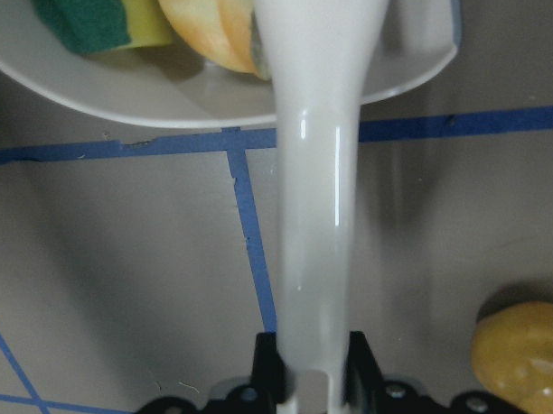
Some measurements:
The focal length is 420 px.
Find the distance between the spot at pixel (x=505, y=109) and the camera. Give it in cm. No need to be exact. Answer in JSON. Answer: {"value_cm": 18}
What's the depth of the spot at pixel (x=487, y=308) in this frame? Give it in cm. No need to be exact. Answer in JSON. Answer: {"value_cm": 23}
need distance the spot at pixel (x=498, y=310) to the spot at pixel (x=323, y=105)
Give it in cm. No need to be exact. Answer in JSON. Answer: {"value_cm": 18}
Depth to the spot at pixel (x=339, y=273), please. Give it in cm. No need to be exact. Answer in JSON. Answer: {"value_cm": 12}
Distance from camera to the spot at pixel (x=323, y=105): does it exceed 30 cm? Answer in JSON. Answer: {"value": false}
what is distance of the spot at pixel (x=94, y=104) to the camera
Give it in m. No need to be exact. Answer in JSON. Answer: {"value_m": 0.15}
